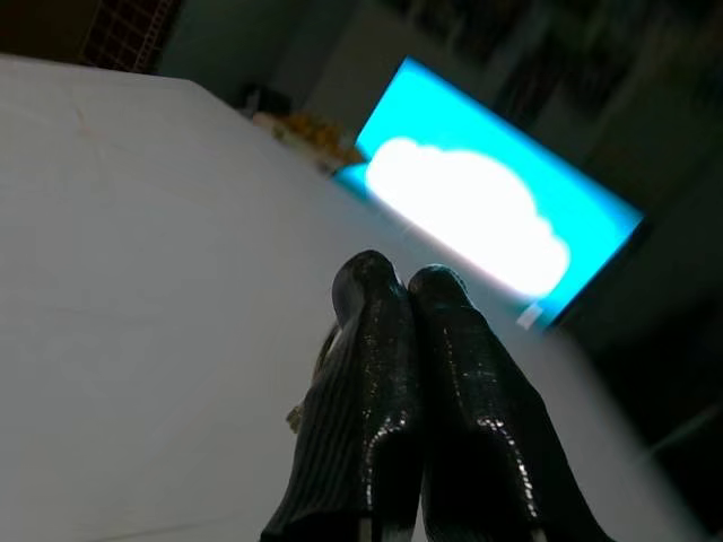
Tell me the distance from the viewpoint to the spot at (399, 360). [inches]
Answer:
2.6 inches.
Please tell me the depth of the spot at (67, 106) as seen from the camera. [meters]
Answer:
0.427 meters.
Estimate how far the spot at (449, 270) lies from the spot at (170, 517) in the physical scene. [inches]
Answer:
5.7 inches.
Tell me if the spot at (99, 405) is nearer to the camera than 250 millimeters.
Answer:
Yes.
